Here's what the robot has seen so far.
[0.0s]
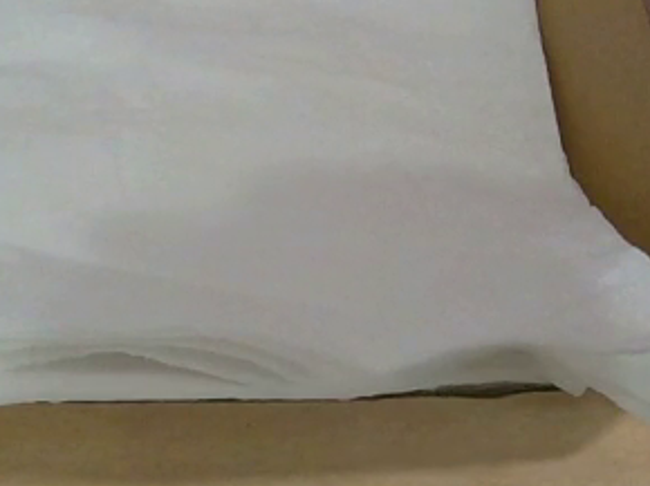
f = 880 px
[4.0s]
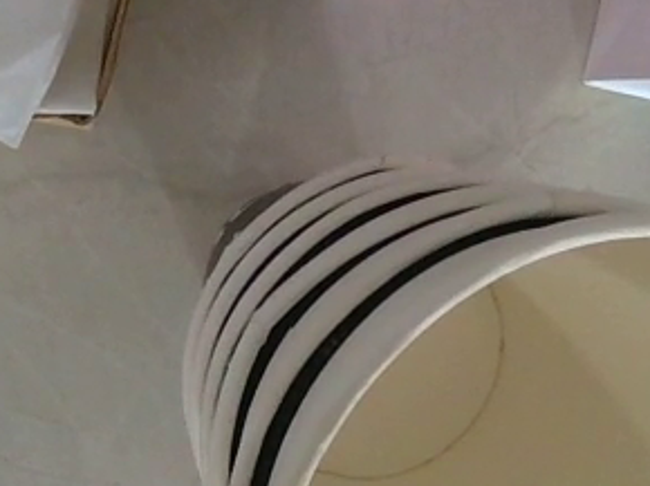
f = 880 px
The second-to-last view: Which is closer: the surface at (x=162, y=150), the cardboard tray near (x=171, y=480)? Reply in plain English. It's the cardboard tray near (x=171, y=480).
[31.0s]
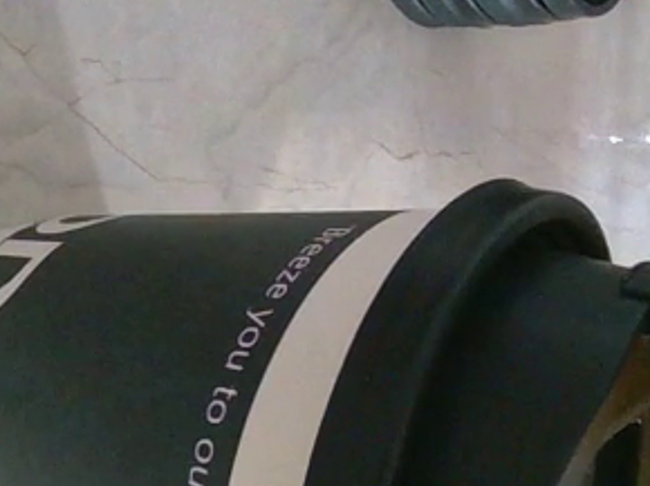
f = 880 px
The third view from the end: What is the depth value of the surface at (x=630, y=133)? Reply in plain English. The depth is 14.3 cm.
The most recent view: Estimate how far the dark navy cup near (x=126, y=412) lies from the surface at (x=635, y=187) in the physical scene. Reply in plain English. 43.2 cm
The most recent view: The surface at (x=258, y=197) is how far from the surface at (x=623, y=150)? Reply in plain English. Estimated: 29.3 cm.
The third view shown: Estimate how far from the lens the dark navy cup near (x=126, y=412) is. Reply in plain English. Estimated at 11.6 cm.
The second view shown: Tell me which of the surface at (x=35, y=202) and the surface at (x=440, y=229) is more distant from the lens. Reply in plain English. The surface at (x=35, y=202) is further away.
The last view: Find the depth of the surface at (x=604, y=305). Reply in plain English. Somewhere near 10.2 cm.
